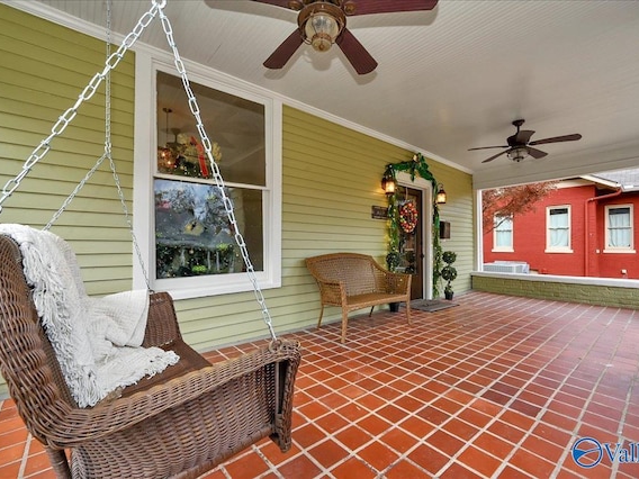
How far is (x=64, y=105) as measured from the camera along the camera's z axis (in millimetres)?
2297

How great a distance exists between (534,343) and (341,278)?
2273mm

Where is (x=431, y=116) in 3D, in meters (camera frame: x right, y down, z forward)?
(1.57, -1.72, 3.96)

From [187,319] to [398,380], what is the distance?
2.01m

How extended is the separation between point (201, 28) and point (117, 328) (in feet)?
7.81

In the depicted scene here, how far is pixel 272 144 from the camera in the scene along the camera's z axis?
11.2 ft

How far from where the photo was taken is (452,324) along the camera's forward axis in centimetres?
380

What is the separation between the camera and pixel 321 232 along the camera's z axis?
3860 millimetres

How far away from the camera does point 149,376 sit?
1448 millimetres

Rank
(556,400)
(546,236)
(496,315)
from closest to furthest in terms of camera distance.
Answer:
(556,400) → (496,315) → (546,236)

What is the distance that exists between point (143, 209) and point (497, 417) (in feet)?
10.2

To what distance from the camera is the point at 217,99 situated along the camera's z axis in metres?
3.11

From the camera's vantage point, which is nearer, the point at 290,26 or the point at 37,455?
the point at 37,455

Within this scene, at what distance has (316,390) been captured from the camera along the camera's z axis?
2.15m

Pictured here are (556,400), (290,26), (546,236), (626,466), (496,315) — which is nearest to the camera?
(626,466)

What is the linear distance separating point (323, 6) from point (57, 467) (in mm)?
2302

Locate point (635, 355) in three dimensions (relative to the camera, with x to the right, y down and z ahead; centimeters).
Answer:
(306, 113, 269)

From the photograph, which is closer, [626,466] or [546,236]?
[626,466]

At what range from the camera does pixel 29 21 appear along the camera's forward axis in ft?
7.12

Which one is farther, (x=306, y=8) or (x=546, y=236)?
(x=546, y=236)

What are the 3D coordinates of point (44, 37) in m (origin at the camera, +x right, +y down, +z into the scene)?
(-2.05, -1.51, 2.22)

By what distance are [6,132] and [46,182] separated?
0.39m

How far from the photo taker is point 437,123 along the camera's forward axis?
13.7ft
